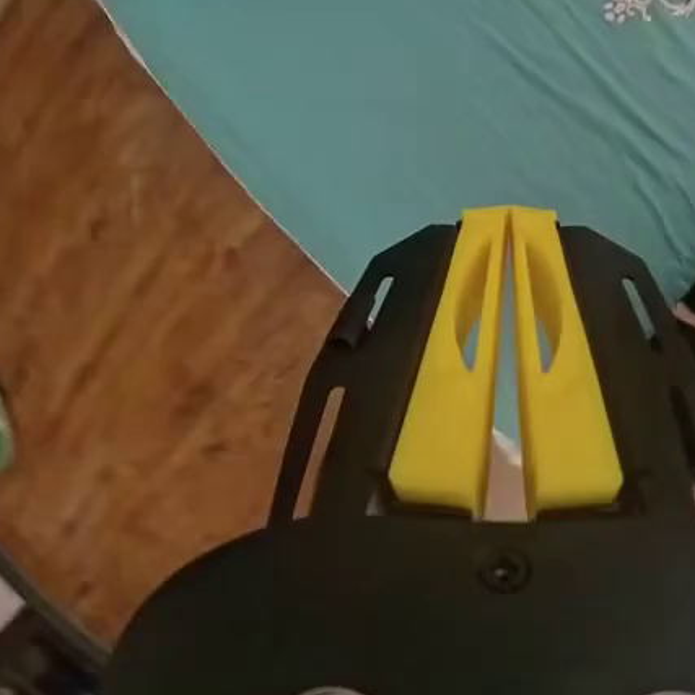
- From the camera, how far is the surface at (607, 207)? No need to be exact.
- Close to 436 mm.
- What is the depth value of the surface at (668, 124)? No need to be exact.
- Somewhere near 389 mm.
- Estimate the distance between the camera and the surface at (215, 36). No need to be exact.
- Estimated at 479 mm.
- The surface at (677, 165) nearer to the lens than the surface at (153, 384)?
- Yep.
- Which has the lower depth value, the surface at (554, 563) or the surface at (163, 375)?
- It looks like the surface at (554, 563) is nearer.
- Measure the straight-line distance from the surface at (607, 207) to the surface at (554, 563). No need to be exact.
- My estimate is 499 mm.
